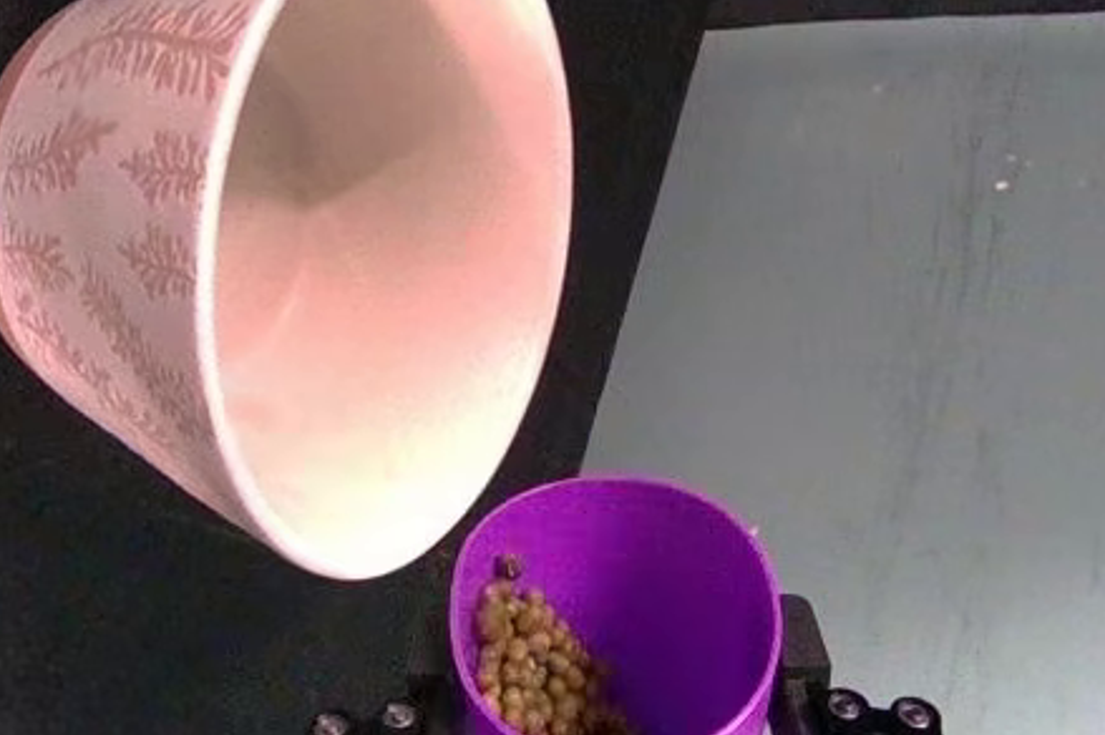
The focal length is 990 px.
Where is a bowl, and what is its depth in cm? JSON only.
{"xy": [555, 174], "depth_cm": 25.1}
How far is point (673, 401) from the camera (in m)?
0.811
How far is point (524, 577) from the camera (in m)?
0.167
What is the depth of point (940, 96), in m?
0.848
